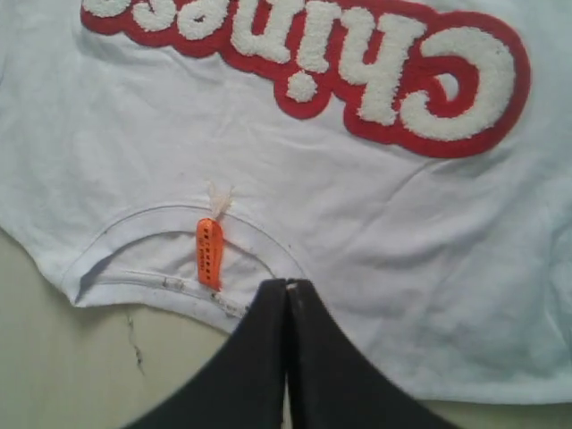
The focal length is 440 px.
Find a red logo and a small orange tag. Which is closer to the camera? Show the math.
Red logo: pixel (432, 82), depth ≈ 26.9 cm
Small orange tag: pixel (209, 230), depth ≈ 29.7 cm
Compare the depths: 26.9 < 29.7
Answer: red logo
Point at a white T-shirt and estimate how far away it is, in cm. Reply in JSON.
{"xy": [388, 138], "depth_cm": 27.7}
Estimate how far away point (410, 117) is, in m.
0.273
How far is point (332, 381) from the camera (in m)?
0.071
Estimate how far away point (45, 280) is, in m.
0.346
